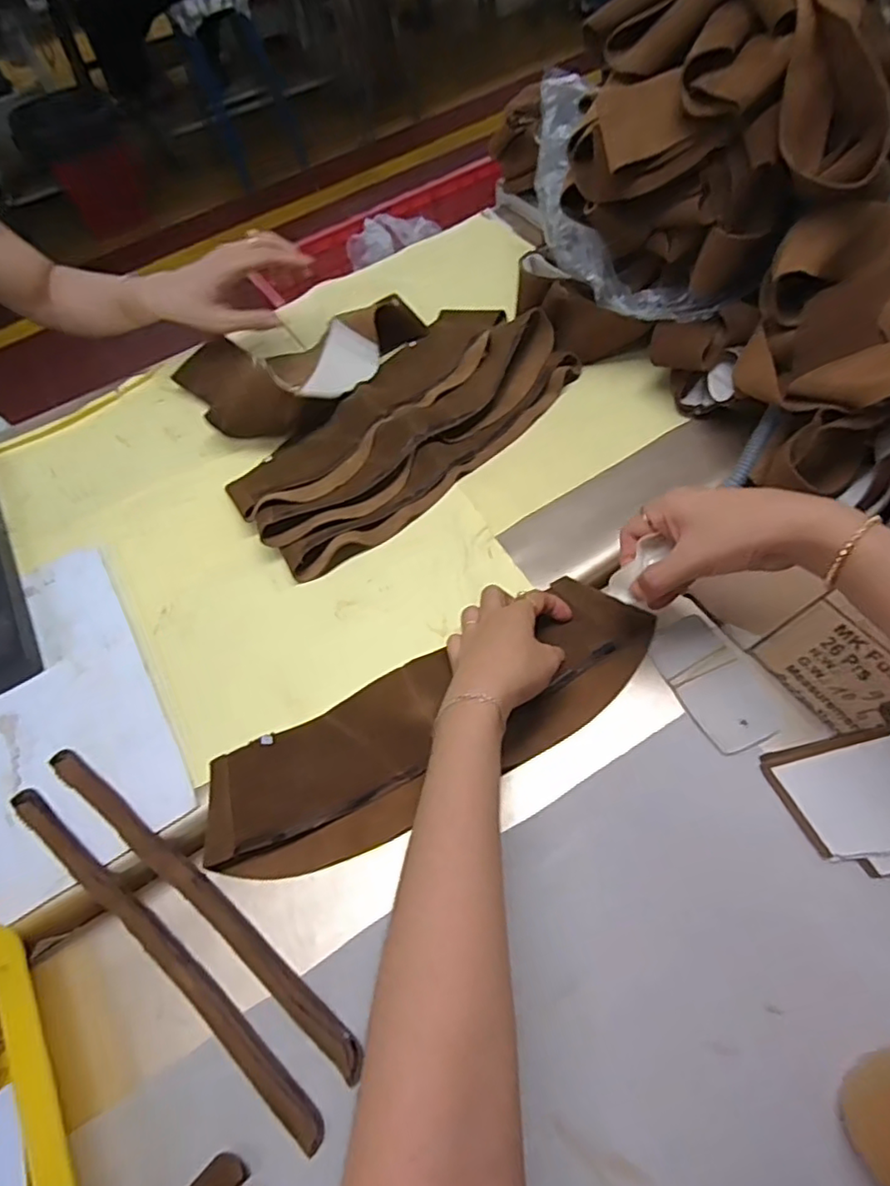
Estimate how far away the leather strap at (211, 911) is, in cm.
41.9
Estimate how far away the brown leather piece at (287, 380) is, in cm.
65.5
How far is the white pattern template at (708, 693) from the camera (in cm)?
45.9
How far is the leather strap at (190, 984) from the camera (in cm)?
40.5
